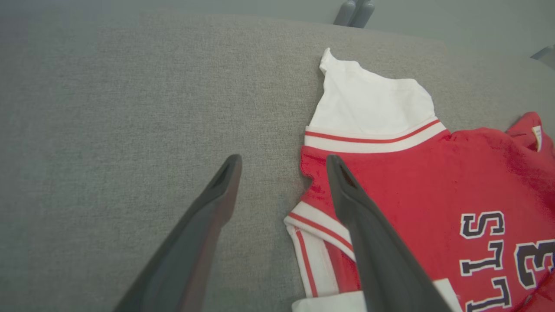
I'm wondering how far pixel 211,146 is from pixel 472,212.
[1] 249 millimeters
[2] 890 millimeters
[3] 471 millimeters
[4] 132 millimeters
[1]
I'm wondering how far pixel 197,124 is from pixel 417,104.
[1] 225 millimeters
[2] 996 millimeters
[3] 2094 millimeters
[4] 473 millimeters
[1]
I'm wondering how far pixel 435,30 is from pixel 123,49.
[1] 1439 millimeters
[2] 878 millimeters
[2]
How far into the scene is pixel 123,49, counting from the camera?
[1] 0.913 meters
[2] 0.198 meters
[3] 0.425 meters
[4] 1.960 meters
[2]
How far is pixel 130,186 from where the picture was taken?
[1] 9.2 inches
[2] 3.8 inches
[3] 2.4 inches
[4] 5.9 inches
[4]
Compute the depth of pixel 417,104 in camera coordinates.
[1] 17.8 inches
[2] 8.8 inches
[2]
